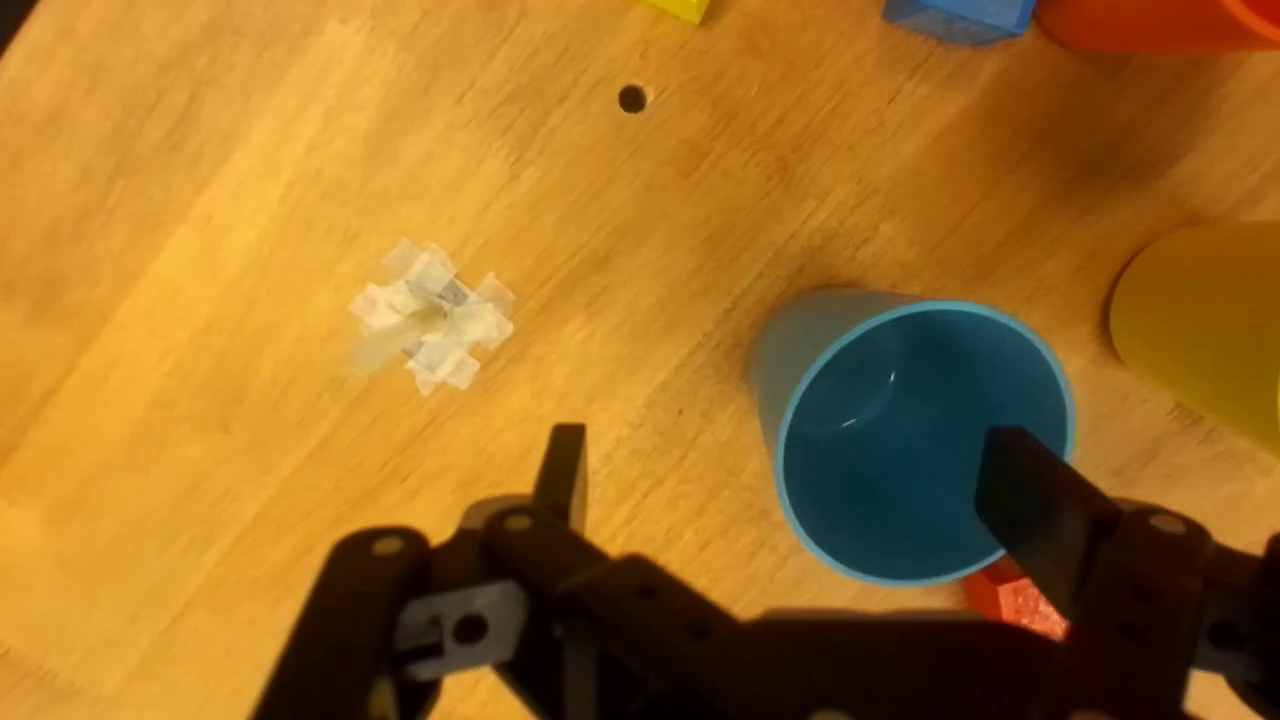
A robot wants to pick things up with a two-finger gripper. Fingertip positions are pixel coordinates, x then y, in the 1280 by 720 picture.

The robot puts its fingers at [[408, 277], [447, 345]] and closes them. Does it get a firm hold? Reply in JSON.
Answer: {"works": true}

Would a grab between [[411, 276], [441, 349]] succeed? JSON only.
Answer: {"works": true}

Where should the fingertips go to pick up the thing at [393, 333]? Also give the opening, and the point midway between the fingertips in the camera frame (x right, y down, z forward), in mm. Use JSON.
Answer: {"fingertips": [[394, 278], [440, 355]], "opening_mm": 29, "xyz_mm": [-75, -15, 243]}

